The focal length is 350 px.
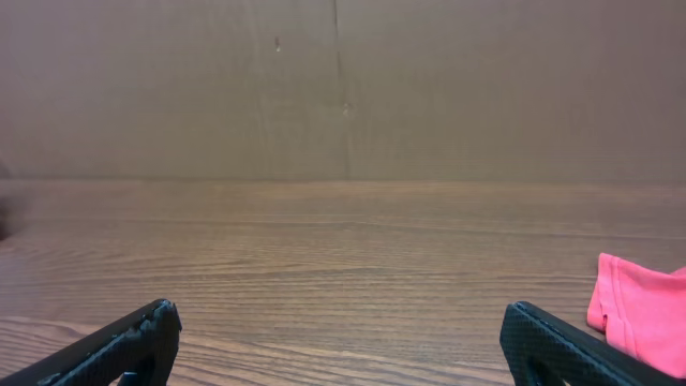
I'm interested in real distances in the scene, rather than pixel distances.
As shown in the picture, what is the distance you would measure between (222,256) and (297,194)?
0.19 metres

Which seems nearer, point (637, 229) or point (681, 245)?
point (681, 245)

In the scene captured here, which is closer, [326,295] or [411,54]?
[326,295]

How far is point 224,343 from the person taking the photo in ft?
1.06

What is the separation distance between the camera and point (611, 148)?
536 mm

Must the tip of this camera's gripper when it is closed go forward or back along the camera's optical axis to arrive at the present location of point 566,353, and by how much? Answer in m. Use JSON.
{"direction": "back", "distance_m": 0.025}

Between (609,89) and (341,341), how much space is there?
20.45 inches

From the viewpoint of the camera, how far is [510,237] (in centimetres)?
43.9

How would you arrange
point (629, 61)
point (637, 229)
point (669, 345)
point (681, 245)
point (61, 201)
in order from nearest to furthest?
point (669, 345) < point (681, 245) < point (637, 229) < point (629, 61) < point (61, 201)

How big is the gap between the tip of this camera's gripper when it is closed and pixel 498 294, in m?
0.31

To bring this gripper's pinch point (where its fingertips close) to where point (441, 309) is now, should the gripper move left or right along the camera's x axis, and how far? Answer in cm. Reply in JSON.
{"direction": "right", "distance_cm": 10.0}

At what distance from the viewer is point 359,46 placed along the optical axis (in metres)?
0.54

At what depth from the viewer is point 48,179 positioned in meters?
0.78

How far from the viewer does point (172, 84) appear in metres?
0.63

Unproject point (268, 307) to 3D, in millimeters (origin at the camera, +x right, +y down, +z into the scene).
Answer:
(-74, 121, 362)

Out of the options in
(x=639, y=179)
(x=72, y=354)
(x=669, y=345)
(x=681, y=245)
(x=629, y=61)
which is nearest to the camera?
(x=72, y=354)

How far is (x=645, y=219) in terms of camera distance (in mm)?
452

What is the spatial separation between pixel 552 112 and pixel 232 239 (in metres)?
0.52

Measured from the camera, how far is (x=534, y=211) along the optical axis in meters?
0.49

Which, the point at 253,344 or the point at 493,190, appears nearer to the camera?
the point at 253,344

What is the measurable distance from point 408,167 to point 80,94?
0.65m

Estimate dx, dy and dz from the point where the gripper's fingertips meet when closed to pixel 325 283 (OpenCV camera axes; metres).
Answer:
(-0.016, 0.068, 0.295)

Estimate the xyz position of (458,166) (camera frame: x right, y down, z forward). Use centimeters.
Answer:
(20.3, -4.3, 59.5)

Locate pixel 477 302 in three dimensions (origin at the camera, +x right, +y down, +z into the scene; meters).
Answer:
(0.137, 0.111, 0.345)

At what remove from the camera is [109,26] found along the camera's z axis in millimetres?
601

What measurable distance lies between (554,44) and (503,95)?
0.305 ft

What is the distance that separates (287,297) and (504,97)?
17.09 inches
